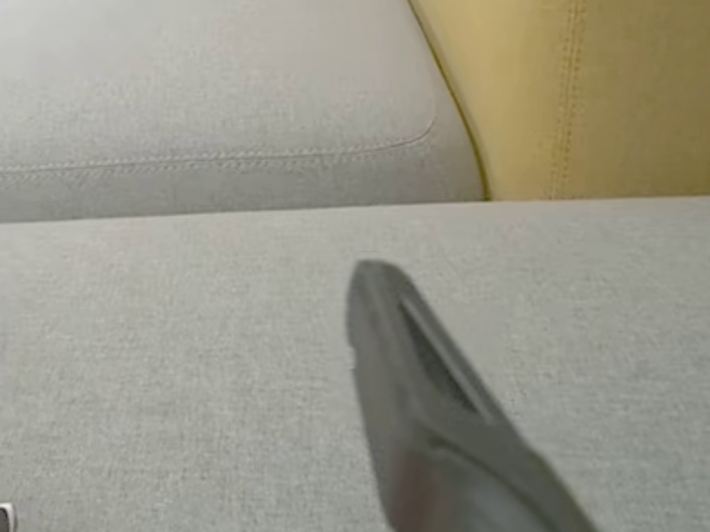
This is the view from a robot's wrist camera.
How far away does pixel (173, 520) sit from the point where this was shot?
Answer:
11.3 inches
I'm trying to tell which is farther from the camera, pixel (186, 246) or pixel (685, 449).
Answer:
pixel (186, 246)
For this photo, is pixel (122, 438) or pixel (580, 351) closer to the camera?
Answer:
pixel (122, 438)
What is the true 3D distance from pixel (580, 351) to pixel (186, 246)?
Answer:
7.6 inches
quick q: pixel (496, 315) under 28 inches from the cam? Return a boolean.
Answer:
true
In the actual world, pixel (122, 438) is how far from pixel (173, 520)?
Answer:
1.7 inches
